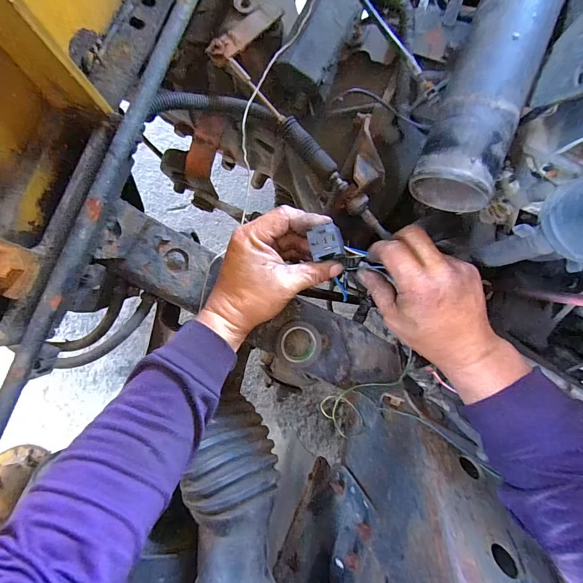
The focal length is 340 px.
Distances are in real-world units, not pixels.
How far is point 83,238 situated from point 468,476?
0.413m

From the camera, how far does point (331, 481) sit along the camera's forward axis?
474 millimetres

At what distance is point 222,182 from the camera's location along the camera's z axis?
1026 millimetres

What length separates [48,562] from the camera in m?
0.218

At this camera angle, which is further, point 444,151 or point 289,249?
point 289,249

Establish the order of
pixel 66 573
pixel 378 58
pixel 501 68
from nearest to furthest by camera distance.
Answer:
pixel 66 573, pixel 501 68, pixel 378 58

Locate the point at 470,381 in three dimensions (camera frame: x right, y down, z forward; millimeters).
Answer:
(156, 79, 298)

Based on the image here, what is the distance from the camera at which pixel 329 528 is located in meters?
0.447

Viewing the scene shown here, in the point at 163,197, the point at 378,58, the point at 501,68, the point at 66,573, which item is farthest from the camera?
the point at 163,197

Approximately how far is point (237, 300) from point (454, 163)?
0.694 feet

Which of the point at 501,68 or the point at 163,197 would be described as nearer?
the point at 501,68

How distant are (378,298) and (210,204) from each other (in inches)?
13.44

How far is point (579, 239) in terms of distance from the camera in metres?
0.235

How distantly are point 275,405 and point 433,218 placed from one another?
763 millimetres

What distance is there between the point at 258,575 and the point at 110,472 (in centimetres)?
21.0

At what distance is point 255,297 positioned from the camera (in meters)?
0.314

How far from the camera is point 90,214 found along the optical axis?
0.279 m

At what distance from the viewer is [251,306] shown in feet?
1.037

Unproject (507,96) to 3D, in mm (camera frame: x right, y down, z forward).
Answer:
(164, -148, 260)

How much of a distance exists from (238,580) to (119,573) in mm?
152

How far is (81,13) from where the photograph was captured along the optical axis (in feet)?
0.906

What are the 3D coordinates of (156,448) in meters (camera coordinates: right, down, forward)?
(-0.108, 0.125, 0.273)
